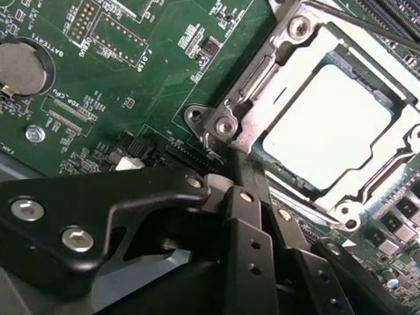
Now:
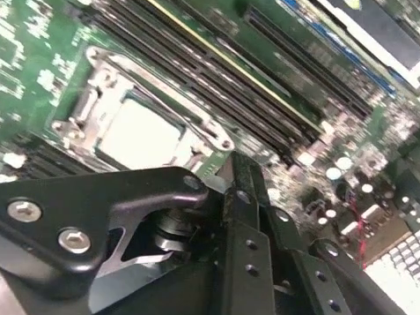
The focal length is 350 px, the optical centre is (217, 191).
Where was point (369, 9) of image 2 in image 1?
out of view
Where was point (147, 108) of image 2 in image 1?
[353, 80]
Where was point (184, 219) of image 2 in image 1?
moved
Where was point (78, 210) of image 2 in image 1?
on the gripper
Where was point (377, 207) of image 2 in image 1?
out of view
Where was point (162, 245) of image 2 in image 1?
moved
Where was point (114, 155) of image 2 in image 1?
[279, 157]
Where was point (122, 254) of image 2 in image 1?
on the gripper
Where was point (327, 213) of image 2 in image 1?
out of view
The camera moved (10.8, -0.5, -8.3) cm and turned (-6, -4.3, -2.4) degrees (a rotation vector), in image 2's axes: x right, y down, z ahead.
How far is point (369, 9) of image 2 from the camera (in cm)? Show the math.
Match in image 1: out of view, so can't triangulate
Depth ≈ 11.9 cm
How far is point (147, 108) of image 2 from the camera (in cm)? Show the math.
Match in image 1: (353, 80)
Lens distortion: small
Without the rotation = (353, 80) rotated by (6, 4.3, 2.4) degrees = (396, 40)
Parallax in x = 396 − 147 = 249 px
Pixels from centre = 396 − 217 = 179 px
Depth = (focal length × move right − pixels from centre × move ahead) ÷ parallax = (350 × 10.8 − 179 × (-8.3)) ÷ 249 = (3780 − (-1485.7)) ÷ 249 = 5265.7 ÷ 249 = 21.1 cm
